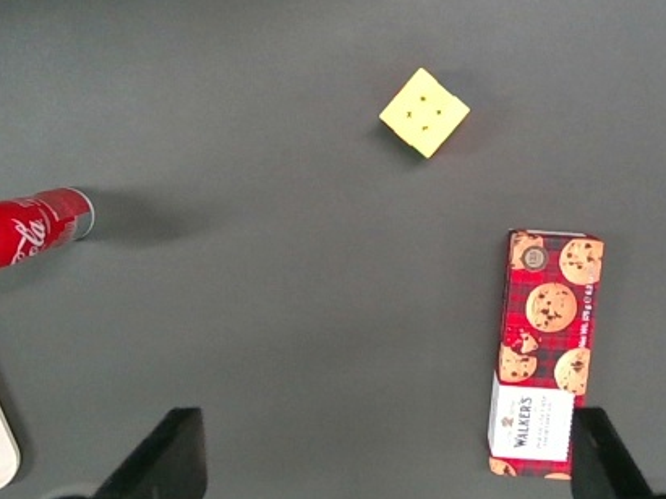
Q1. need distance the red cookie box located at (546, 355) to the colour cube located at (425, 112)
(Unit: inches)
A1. 10.2in

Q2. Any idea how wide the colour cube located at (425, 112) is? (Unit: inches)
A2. 2.3in

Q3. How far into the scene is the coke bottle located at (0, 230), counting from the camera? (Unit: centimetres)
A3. 47.7cm

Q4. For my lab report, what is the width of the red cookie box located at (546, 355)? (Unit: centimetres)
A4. 8.6cm

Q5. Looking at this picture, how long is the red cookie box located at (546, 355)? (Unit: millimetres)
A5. 239mm

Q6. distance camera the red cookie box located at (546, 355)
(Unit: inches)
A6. 23.5in

